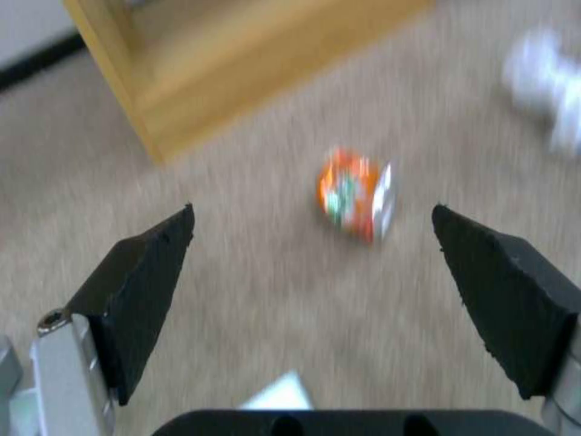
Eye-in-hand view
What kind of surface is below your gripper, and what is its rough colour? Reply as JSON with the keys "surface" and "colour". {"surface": "carpet-like floor", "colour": "greyish beige"}
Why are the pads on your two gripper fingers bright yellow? They aren't yellow; the pads on both fingers are black.
How do point (465,361) and the point at (355,195) compare, which is closer to the camera? point (465,361)
Find the depth of point (292,163). (in cm) Digits only. 41.3
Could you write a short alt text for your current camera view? A blurry view between two gripper fingers of a small, shiny, colourful object on the floor, near a wooden item and a crumpled white object.
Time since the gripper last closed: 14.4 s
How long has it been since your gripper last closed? It has been 14.4 seconds since my gripper last closed.
